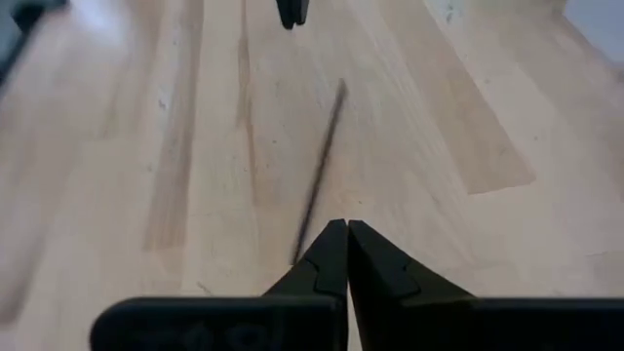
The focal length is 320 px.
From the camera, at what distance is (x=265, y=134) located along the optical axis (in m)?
0.240

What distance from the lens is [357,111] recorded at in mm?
248

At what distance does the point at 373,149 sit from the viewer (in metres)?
0.225

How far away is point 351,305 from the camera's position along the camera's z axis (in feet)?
0.538

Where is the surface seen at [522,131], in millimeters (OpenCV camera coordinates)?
(151, -33, 227)

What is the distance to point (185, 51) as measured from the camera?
31.0 cm

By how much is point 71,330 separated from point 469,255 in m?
0.221

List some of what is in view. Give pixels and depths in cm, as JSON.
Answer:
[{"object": "brush", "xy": [319, 171], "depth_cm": 21.7}]

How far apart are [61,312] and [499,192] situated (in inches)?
10.50

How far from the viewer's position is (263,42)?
312 mm

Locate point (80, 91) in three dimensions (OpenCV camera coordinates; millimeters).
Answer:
(-212, -78, 285)

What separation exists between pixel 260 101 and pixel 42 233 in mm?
174

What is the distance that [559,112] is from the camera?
235 millimetres

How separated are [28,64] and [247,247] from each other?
313 mm

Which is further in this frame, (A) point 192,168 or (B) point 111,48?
(B) point 111,48

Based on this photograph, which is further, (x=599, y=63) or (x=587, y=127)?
(x=599, y=63)

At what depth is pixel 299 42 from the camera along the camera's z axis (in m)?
0.308

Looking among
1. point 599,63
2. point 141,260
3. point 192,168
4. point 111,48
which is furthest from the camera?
point 111,48
